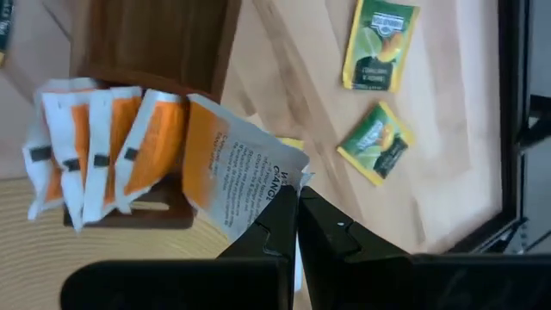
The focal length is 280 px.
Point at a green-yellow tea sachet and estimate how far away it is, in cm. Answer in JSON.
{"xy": [375, 145], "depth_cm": 28.5}
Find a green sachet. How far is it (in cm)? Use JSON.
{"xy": [383, 24], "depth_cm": 24.0}
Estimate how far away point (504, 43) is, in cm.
29.8
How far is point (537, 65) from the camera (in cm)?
31.0
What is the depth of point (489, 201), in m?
0.400
